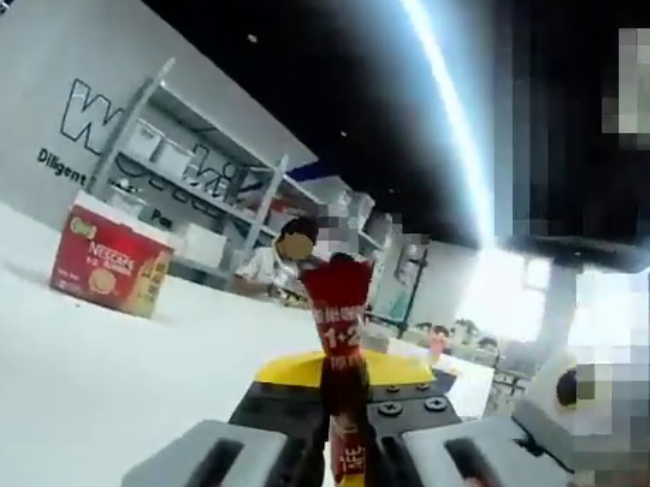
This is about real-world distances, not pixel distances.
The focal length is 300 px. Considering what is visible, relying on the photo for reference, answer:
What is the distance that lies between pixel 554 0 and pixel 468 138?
1500mm

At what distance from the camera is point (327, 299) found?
101 mm

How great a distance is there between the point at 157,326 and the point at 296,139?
139.19 inches

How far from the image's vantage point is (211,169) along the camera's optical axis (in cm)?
287.0

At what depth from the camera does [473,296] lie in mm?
4328

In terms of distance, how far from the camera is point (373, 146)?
3.362 metres

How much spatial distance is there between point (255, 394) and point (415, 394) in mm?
49

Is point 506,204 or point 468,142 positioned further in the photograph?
point 506,204

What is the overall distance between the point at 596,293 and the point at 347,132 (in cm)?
438.3

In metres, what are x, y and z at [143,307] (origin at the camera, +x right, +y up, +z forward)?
(-0.387, -0.143, 0.542)

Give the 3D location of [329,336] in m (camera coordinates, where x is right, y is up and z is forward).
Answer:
(0.001, -0.033, 0.104)

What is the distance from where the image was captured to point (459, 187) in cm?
346.0

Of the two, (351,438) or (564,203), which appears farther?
(564,203)

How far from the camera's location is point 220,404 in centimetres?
37.3

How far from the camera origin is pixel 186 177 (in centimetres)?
267.4

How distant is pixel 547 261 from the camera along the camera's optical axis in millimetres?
3788

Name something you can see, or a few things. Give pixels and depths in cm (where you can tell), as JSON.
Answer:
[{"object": "red Nescafe box", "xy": [111, 273], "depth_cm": 48.1}, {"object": "red coffee pouch", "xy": [340, 397], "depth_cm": 10.0}, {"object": "white tabletop", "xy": [24, 397]}]

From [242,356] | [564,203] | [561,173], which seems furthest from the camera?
[564,203]
